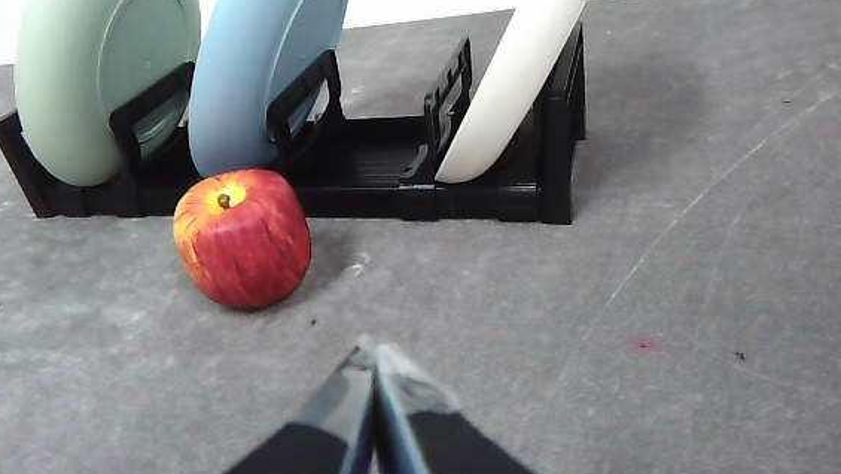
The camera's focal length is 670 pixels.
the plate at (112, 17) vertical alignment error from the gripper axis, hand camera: 1.8 inches up
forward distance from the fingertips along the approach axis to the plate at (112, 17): 12.5 inches
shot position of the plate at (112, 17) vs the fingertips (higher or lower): higher
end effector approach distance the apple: 7.7 inches
